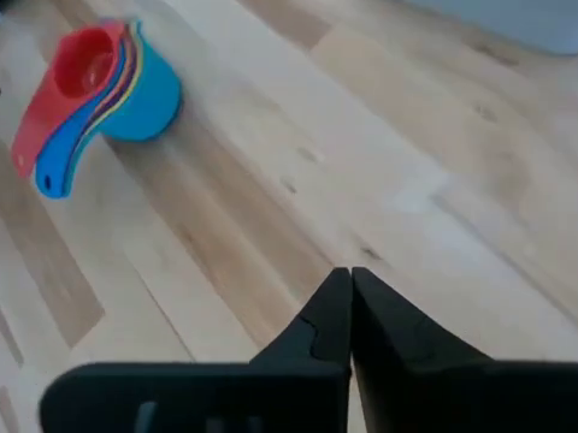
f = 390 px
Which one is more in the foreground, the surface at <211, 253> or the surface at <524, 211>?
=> the surface at <524, 211>
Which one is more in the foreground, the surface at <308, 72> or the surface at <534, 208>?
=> the surface at <534, 208>
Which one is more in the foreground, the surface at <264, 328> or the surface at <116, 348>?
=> the surface at <264, 328>
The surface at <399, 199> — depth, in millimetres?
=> 260 mm
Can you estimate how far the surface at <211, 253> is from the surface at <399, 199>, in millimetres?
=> 147 mm
